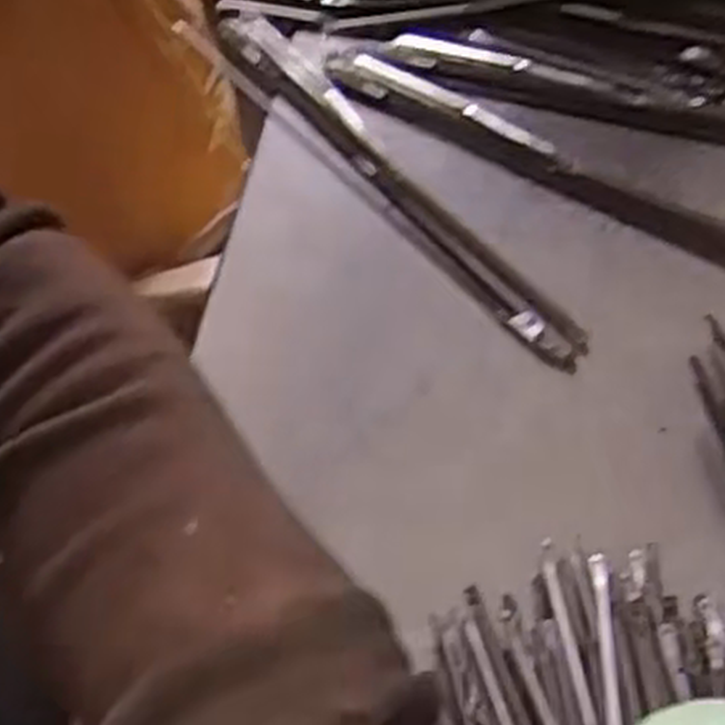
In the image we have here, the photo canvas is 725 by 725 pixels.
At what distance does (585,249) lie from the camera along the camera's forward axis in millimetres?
374

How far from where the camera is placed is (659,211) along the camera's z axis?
1.248ft

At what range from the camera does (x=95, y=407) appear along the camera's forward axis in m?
0.240

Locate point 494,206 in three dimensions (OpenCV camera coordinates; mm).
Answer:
(45, -52, 385)

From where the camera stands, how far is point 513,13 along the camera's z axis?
16.73 inches

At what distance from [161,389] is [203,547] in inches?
1.57

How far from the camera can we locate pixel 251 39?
0.431 m

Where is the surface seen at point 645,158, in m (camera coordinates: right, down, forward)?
(0.099, -0.071, 0.395)

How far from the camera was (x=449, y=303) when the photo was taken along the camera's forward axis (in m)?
0.366

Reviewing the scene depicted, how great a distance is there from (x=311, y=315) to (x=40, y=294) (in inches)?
5.03

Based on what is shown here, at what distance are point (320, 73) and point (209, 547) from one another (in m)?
0.240

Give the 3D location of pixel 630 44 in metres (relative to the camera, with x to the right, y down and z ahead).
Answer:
(0.099, -0.116, 0.416)

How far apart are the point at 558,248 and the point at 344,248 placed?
0.233ft

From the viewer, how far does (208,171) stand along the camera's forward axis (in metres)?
0.771

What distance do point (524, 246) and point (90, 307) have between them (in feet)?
0.548

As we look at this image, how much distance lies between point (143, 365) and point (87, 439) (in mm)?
24

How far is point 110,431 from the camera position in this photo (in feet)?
0.776

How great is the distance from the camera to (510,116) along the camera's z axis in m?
0.406
